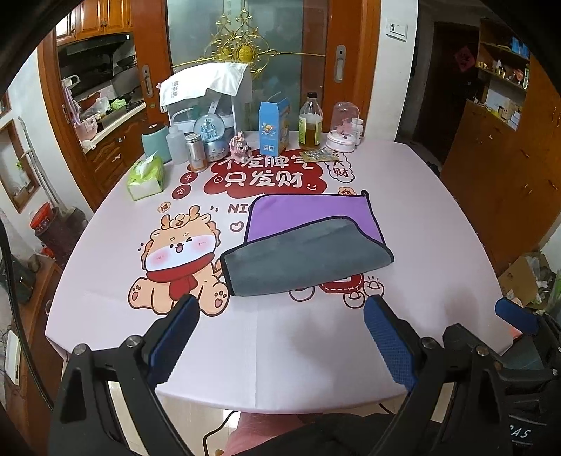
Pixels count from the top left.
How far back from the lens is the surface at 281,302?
about 34.6 cm

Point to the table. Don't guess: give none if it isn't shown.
316,344

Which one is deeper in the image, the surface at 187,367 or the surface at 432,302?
the surface at 432,302

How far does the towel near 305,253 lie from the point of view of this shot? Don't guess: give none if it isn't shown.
about 39.8 cm

